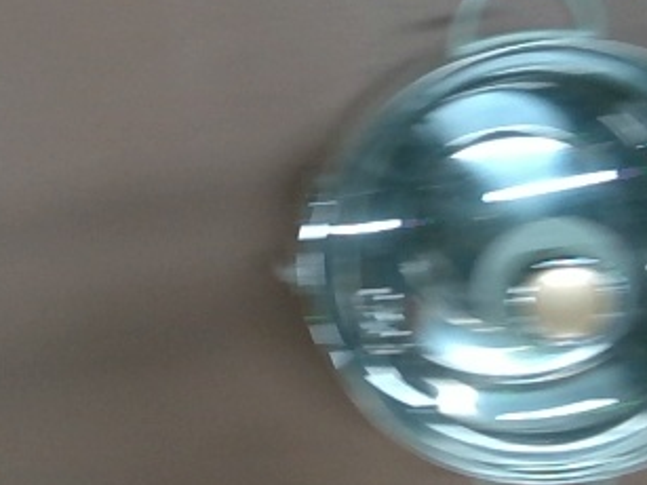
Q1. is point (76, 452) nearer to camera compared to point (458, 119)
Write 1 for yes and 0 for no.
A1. 0

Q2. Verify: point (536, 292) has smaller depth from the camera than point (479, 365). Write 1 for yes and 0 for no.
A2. 1

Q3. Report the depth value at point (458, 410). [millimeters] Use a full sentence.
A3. Seen from the camera, point (458, 410) lies at a depth of 512 mm.

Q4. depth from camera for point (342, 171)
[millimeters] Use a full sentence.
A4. The depth of point (342, 171) is 504 mm.

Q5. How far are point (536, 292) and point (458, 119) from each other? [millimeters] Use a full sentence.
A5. The 3D distance between point (536, 292) and point (458, 119) comes to 139 mm.

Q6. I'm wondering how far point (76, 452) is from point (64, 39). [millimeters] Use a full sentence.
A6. The distance of point (64, 39) from point (76, 452) is about 312 mm.

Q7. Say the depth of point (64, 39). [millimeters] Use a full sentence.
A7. The distance from the camera to point (64, 39) comes out to 555 mm.

